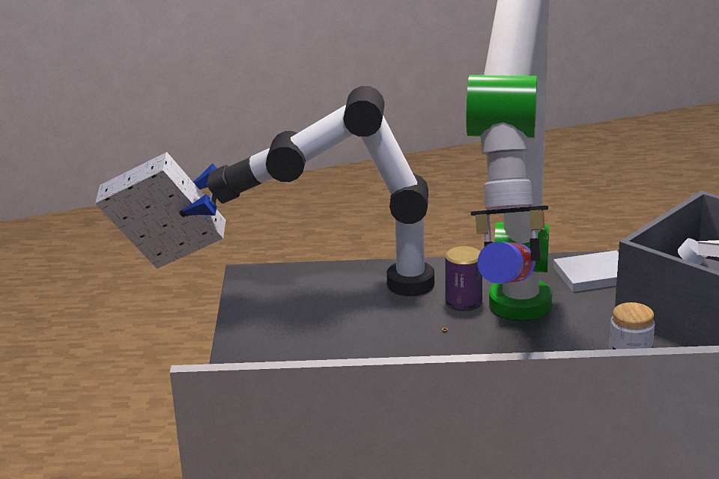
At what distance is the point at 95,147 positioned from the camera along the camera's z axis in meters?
4.63

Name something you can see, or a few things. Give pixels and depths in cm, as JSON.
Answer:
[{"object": "cap", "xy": [690, 251], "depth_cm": 242.2}]

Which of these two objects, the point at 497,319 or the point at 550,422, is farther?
the point at 497,319

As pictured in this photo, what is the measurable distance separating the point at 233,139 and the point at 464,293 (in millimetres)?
2471

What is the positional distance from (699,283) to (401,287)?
59.8 cm

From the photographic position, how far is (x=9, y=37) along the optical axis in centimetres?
435.7

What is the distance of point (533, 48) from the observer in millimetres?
1982

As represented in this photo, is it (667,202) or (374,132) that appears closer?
(374,132)

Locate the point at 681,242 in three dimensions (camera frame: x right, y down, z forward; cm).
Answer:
(65.1, 0.5, 253.6)

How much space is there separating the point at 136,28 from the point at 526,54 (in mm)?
2789

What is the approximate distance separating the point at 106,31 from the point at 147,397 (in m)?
1.52

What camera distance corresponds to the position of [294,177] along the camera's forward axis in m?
2.43

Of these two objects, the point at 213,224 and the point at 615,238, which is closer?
the point at 213,224

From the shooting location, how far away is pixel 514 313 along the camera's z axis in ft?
8.03

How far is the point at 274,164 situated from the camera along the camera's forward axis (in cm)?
241.9

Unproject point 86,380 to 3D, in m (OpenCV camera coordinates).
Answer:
(-0.794, 0.410, 3.645)

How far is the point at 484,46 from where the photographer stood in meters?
4.98

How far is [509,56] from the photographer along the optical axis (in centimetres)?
193.7
